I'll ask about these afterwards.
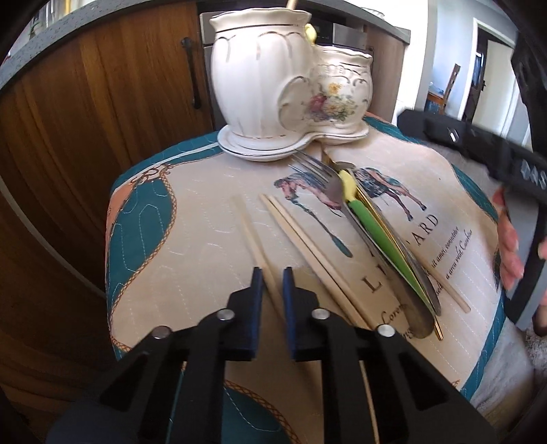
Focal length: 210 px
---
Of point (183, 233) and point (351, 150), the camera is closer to point (183, 233).
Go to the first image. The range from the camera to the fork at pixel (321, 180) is 7 inches.
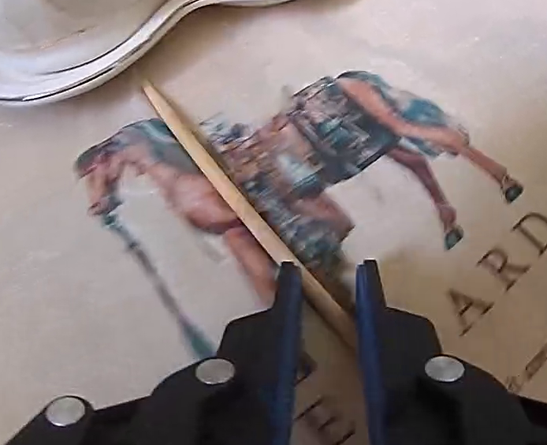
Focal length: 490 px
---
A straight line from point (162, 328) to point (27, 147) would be 4 inches long.
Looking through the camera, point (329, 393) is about 5 inches away.
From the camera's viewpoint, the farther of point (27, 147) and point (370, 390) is point (27, 147).
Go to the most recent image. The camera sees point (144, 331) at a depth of 5 inches.
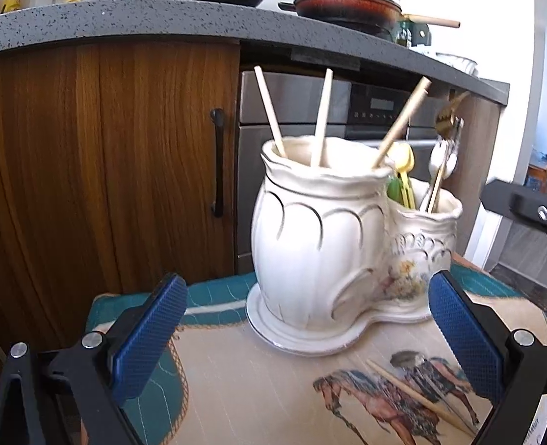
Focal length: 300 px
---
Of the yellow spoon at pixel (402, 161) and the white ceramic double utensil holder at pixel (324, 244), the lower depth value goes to the white ceramic double utensil holder.
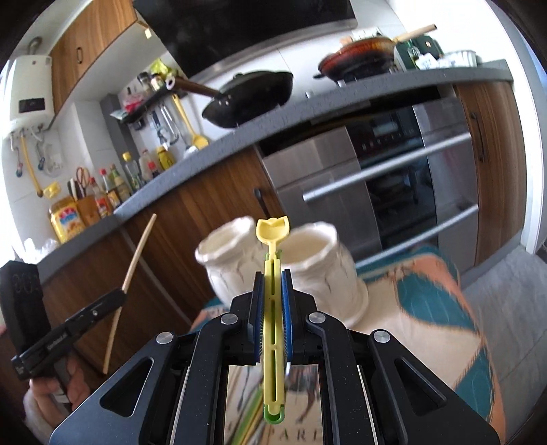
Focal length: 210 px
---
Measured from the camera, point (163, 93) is 32 inches away.
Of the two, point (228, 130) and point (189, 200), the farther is point (228, 130).
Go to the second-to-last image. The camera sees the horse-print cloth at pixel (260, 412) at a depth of 7 inches.
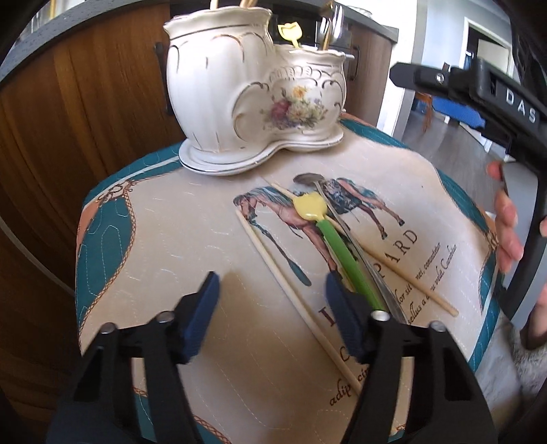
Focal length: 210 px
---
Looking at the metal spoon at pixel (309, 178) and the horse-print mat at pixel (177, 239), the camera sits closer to the horse-print mat.
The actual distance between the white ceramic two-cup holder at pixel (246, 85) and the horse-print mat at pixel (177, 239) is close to 5 inches.
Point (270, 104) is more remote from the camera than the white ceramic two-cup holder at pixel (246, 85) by 1 inch.
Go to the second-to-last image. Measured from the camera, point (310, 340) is 3 inches away.
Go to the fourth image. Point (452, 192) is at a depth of 17 inches.
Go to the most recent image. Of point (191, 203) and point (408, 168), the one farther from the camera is point (408, 168).
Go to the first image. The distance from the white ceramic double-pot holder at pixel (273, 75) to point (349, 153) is 5 inches.
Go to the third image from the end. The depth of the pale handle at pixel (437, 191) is 9 inches.
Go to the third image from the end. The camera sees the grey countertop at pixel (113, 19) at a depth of 9 inches.
